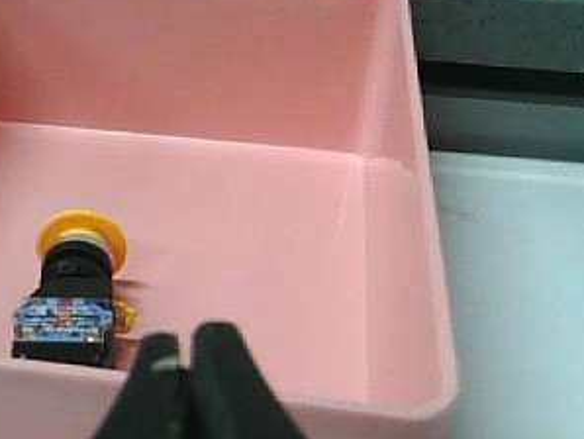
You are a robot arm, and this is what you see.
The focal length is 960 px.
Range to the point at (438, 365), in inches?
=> I'd estimate 9.8 inches.
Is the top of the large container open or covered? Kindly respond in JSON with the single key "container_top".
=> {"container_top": "open"}
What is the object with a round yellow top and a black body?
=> It appears to be an industrial push-button switch.
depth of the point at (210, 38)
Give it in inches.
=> The camera is 20.1 inches from the point at (210, 38).
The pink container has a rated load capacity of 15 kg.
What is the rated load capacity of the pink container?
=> 15 kg
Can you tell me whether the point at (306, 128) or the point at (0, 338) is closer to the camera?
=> It's the point at (0, 338).
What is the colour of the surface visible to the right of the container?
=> The surface to the right of the container is a pale bluish white.
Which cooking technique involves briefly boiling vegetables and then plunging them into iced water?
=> Blanching
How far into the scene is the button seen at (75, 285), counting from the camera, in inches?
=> Depth: 14.6 inches.
